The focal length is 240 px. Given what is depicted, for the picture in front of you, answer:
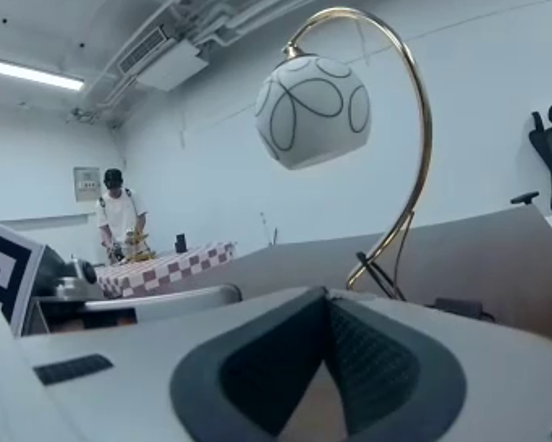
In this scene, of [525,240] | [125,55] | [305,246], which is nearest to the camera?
[525,240]

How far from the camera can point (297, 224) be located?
93.72 inches

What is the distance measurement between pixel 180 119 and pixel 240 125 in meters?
1.061

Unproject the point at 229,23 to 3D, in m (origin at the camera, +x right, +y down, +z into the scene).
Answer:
(-0.513, -1.745, 1.795)

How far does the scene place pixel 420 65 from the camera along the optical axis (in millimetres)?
1487

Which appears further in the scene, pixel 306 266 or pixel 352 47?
pixel 352 47

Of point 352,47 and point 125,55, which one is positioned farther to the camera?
point 125,55

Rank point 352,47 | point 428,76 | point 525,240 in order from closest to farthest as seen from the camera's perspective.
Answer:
point 525,240 → point 428,76 → point 352,47

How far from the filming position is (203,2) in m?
1.886

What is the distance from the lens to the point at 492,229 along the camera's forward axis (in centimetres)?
43.5

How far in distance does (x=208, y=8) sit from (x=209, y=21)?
0.188 metres

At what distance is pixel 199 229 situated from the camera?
3.129m

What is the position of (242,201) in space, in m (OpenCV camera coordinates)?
(-0.371, -0.205, 2.690)

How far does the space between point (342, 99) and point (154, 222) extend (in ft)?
13.016

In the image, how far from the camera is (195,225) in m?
3.170

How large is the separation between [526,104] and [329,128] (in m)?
2.177

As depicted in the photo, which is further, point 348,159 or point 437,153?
point 348,159

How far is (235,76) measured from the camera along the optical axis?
2.470m

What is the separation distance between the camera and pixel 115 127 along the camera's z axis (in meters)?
3.736

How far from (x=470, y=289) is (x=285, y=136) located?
0.333m

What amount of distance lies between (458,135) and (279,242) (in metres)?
1.930

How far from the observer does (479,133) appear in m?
1.368

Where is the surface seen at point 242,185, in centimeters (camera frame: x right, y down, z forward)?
(-37.2, -37.6, 265.2)
